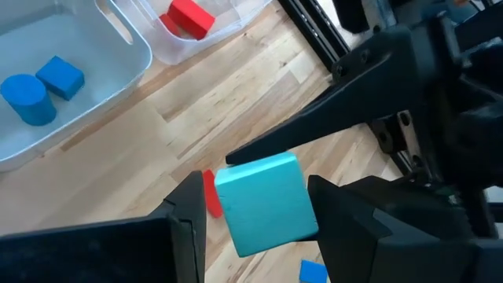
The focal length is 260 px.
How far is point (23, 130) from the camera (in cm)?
26.4
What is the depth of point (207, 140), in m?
0.36
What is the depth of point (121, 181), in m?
0.30
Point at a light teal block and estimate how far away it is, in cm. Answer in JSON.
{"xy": [266, 206], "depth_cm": 9.1}
